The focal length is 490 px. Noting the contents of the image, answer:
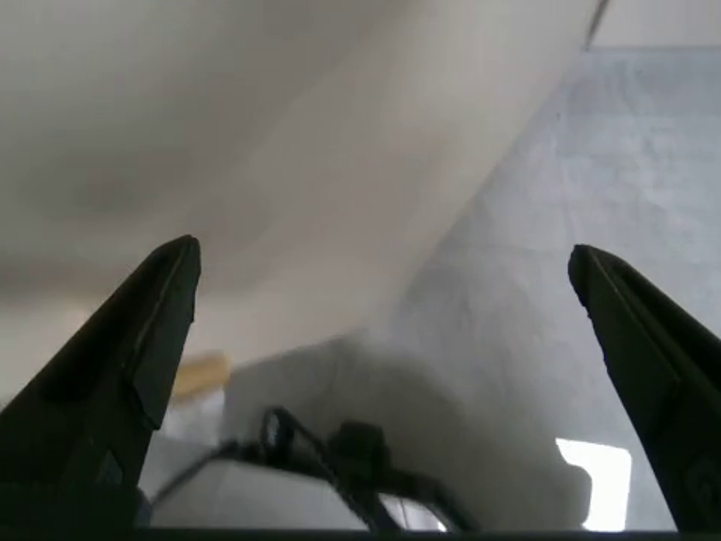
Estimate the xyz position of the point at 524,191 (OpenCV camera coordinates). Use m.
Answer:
(0.229, -0.110, 0.692)

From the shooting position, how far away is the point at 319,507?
0.498 m

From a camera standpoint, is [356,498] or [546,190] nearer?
[356,498]

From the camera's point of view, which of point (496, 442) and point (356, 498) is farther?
point (496, 442)

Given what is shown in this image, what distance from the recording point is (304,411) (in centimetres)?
75.1

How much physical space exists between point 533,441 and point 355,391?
0.256 metres

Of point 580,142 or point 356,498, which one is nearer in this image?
point 356,498

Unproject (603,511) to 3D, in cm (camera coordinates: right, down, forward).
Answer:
(31.6, 31.5, 64.4)

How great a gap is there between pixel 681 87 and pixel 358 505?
65.3 cm

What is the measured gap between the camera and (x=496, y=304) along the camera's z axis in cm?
68.8

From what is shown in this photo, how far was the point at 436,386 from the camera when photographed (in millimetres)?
703

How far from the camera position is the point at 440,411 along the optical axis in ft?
2.294

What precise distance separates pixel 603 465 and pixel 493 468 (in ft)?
0.457

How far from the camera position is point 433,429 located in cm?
70.3

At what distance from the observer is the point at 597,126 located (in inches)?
26.48

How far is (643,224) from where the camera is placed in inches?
25.53

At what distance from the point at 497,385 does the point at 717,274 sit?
307mm

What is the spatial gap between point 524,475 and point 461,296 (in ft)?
0.843

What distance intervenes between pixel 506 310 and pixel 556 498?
260mm

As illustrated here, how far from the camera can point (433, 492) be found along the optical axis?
50.3 cm

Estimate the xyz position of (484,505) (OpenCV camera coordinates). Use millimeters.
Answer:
(172, 328, 688)
